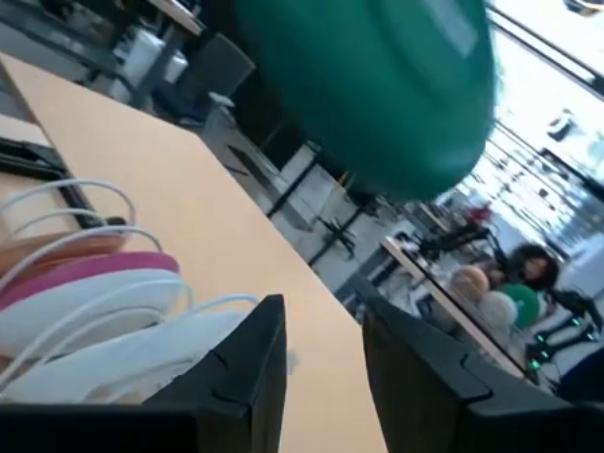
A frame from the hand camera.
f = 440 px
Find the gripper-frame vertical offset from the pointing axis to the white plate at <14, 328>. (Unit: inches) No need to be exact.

Down by 6 in.

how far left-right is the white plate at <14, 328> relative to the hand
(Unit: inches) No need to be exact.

Left by 10 in.

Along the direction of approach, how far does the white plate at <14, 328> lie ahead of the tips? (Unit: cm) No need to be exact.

~23 cm.

